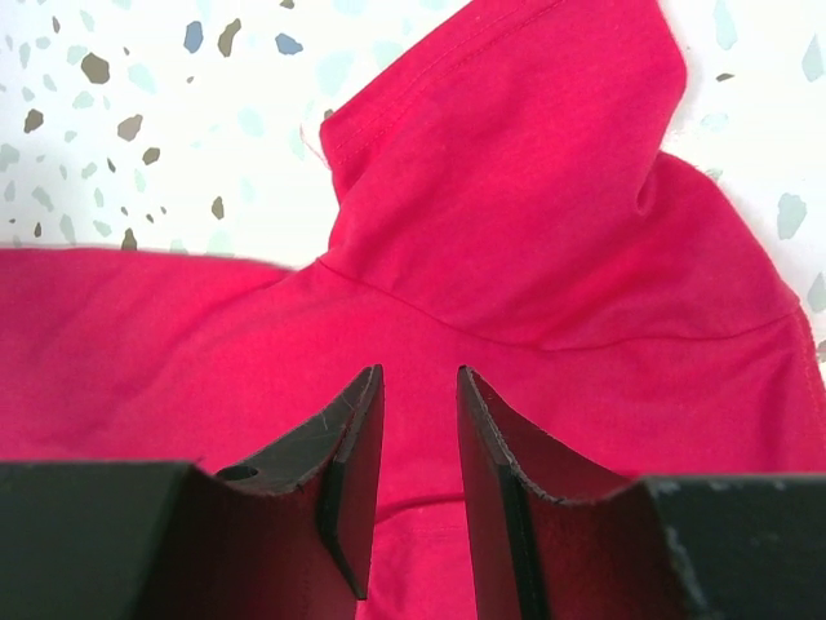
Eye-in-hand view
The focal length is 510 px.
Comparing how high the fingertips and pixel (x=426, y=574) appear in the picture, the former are higher.
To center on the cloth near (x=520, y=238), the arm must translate right.
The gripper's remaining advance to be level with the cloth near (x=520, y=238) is 90 mm.
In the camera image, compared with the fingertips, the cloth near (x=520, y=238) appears higher.
